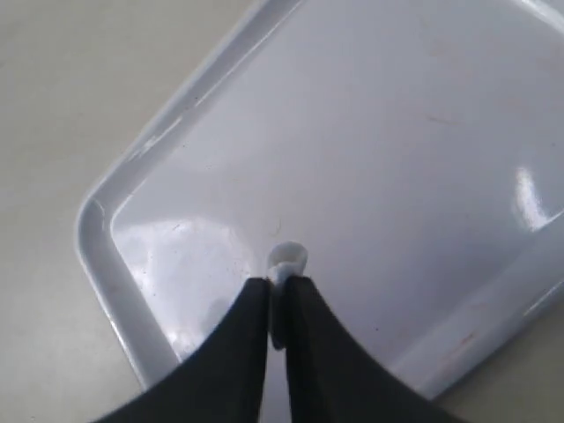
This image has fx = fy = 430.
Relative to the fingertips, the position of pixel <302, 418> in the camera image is lower.
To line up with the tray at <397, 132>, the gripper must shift right.
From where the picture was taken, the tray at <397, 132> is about 20 centimeters away.
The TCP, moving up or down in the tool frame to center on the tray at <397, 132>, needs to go 3 centimeters up.
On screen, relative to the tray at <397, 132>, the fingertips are lower.
